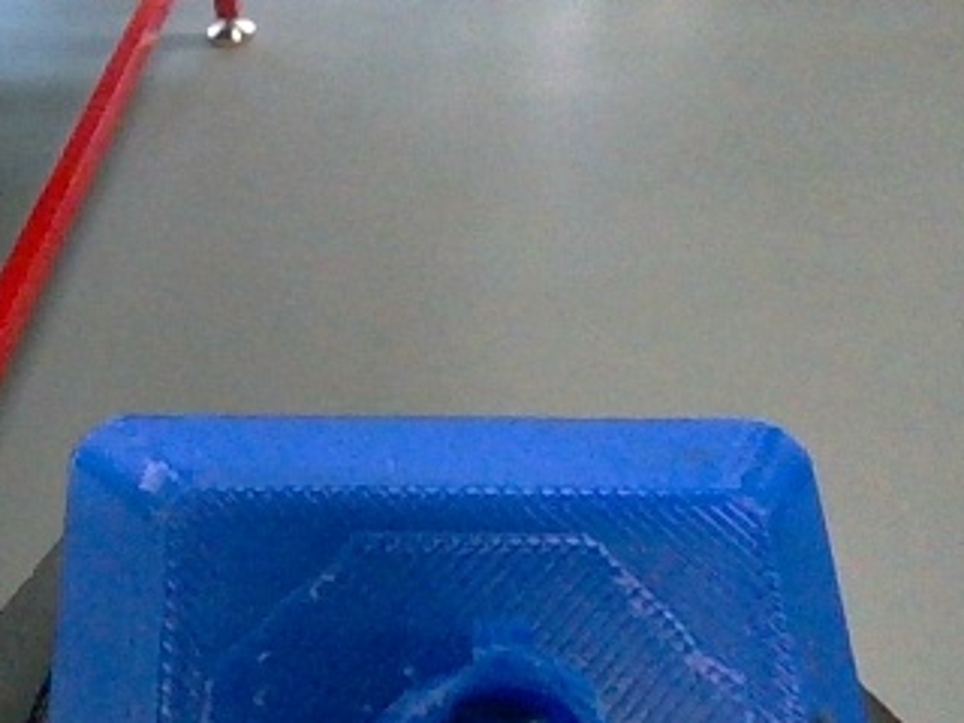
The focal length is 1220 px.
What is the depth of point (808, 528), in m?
0.069
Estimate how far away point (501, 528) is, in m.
0.065
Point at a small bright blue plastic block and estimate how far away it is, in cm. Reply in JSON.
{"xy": [423, 694], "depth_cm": 6.1}
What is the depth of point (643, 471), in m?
0.069
